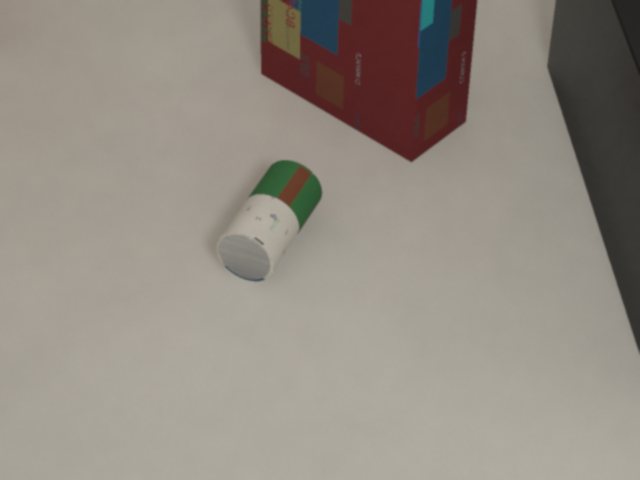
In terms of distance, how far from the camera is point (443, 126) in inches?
31.86

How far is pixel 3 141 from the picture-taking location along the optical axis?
0.810 m

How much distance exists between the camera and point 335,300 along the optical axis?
2.430 feet

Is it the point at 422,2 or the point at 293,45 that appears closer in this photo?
the point at 422,2

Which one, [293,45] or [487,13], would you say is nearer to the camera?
[293,45]

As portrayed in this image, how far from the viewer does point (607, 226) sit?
2.489 ft

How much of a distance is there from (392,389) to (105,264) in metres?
0.136

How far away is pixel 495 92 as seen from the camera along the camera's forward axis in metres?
0.841

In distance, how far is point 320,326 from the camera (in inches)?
28.74

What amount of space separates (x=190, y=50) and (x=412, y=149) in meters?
0.130

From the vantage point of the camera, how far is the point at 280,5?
809mm

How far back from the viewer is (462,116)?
81.8 cm

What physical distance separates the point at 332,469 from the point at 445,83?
199mm

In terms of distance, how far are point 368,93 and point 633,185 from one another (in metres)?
0.140

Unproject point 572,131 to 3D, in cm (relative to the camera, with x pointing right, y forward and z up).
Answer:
(11.3, 81.1, 4.9)

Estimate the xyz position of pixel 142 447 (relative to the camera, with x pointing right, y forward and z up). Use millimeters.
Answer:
(-67, 683, -78)

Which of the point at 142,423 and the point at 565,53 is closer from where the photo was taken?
the point at 142,423
